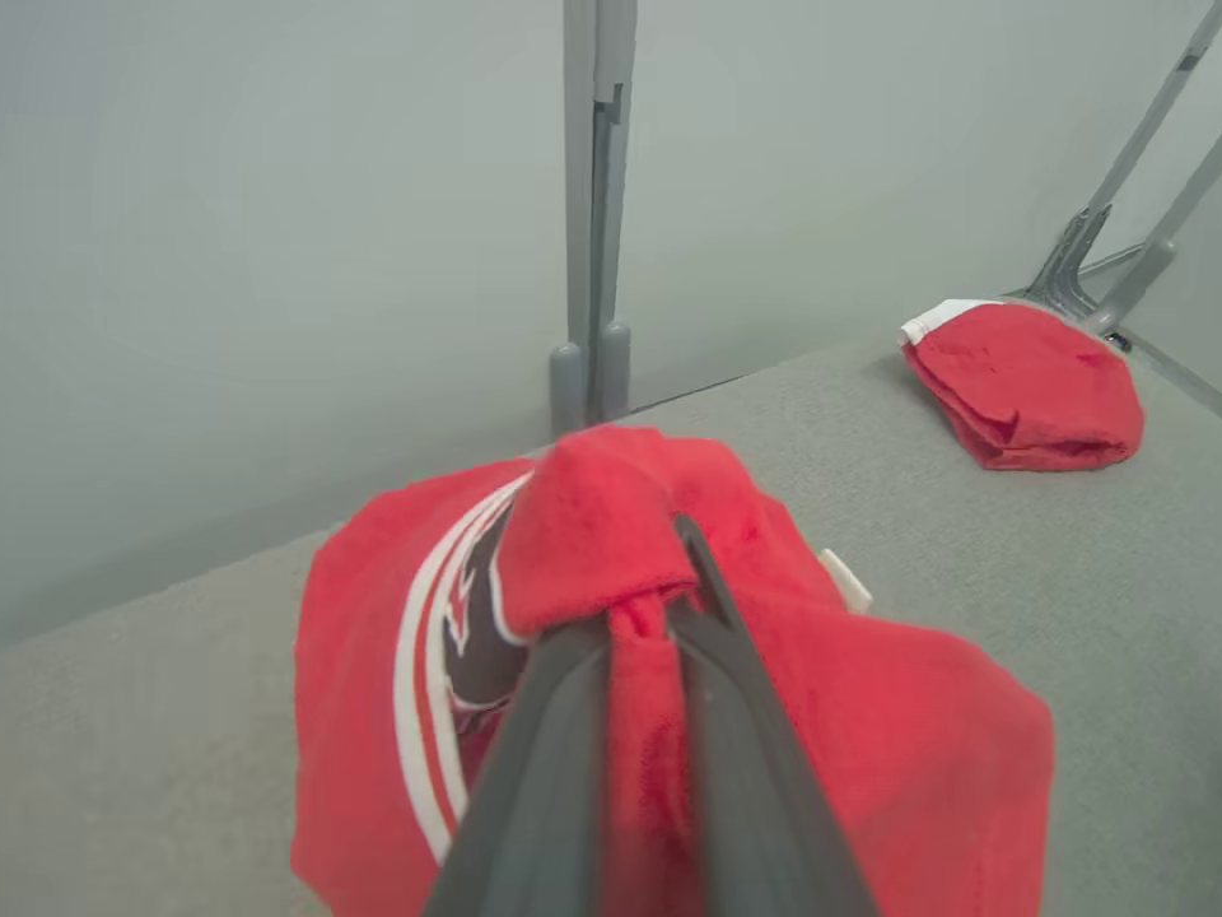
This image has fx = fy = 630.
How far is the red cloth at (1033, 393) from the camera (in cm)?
49.9
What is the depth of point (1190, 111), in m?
0.97
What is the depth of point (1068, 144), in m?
0.97
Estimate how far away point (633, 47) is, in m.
0.52
